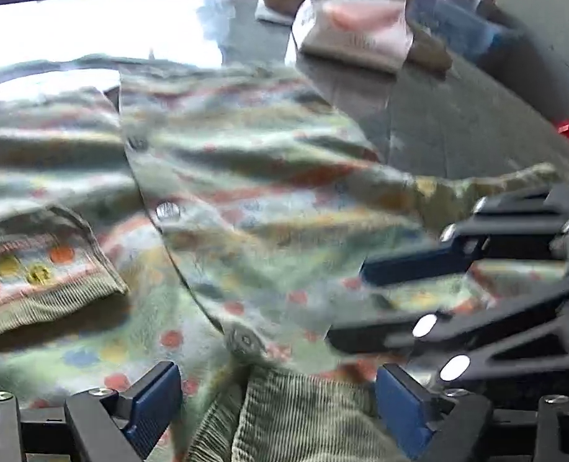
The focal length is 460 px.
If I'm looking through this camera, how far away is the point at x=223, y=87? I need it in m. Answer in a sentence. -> The camera is separated from the point at x=223, y=87 by 0.361 m.
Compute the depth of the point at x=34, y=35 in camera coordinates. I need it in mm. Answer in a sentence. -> From where the picture was taken, the point at x=34, y=35 is about 380 mm away.
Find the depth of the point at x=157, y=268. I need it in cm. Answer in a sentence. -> Seen from the camera, the point at x=157, y=268 lies at a depth of 20.3 cm.
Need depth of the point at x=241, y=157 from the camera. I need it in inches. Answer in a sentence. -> Seen from the camera, the point at x=241, y=157 lies at a depth of 11.4 in.
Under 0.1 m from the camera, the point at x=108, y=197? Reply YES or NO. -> NO
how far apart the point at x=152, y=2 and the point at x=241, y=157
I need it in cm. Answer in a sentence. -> The direct distance between the point at x=152, y=2 and the point at x=241, y=157 works out to 35.1 cm.
